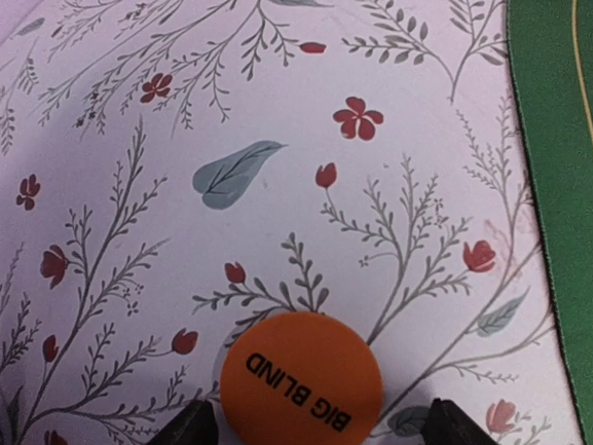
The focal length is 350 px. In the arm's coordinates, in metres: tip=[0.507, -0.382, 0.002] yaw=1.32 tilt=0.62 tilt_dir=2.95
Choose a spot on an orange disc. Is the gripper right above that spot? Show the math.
Orange disc: pixel (300, 380)
Where the gripper would land: (320, 419)
Offset right in the picture ~ -0.006 m
Offset up in the picture ~ 0.012 m
Picture right, in the arm's axes = (cos(yaw), sin(yaw)) = (cos(1.32), sin(1.32)) = (0.248, 0.969)
Picture up, in the arm's axes = (-sin(yaw), cos(yaw)) = (-0.969, 0.248)
Move = offset right * picture right + offset up * picture up = -0.006 * (0.248, 0.969) + 0.012 * (-0.969, 0.248) = (-0.013, -0.003) m
Goal = tip + move = (0.507, -0.382) + (-0.013, -0.003) = (0.494, -0.385) m
Length of the move = sqrt((-0.013)**2 + (-0.003)**2) = 0.013 m
Lined up (within 0.02 m)? 0.013 < 0.02, so yes
